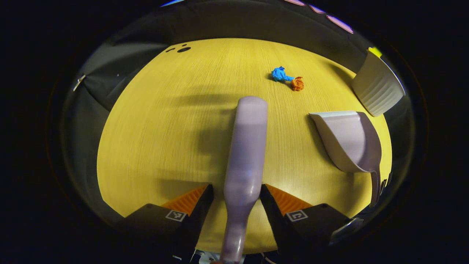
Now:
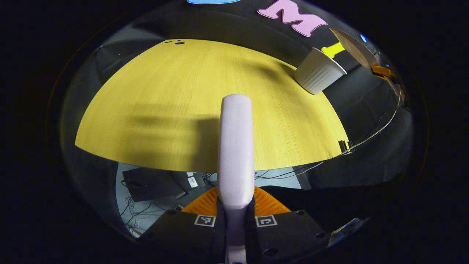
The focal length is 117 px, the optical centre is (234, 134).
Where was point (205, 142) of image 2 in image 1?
hidden
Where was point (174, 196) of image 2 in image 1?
hidden
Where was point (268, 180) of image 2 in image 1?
hidden
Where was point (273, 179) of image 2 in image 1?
hidden
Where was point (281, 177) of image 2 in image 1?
hidden
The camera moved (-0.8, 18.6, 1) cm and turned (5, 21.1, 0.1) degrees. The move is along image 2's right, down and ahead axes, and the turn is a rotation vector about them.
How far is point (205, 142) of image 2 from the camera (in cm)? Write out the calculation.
Same point in image 1: hidden, so can't triangulate
Depth ~ 20.0 cm
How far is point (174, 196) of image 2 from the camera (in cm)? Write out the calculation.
Same point in image 1: hidden, so can't triangulate
Depth ~ 39.9 cm
